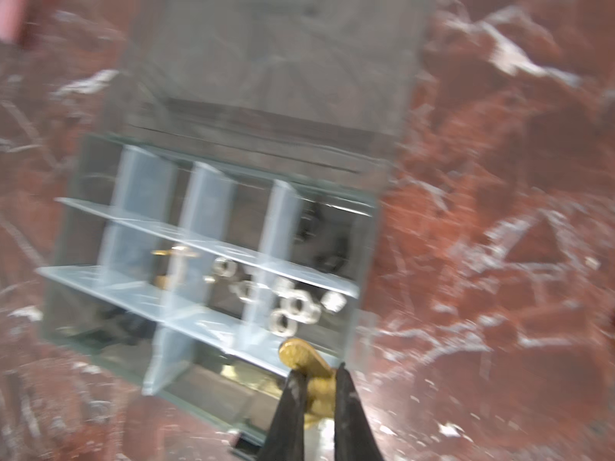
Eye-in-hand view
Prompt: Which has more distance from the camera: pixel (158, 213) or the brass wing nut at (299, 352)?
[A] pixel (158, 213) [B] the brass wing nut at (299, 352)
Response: [A]

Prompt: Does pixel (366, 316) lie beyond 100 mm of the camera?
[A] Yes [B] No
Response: [A]

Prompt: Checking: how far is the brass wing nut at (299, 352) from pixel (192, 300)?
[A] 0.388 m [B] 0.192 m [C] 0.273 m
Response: [B]

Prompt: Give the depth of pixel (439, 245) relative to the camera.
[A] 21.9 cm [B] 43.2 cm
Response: [A]

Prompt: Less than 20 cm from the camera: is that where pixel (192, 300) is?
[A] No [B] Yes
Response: [A]

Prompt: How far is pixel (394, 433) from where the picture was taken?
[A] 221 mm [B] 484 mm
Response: [A]

